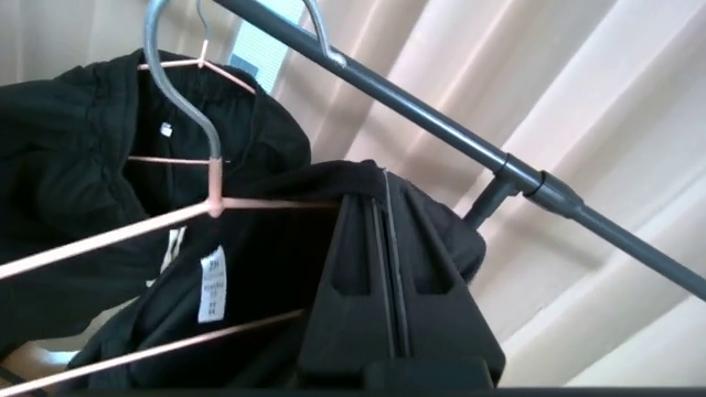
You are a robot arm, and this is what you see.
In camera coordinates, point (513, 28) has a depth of 44.7 cm.
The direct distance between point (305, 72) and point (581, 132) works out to 40.3 cm.
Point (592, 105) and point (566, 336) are 43.4 cm apart.
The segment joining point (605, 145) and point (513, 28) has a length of 20.4 cm.
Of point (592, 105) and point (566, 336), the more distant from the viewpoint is point (566, 336).
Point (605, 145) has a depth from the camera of 48.2 cm.
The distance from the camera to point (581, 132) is 48.4 cm.
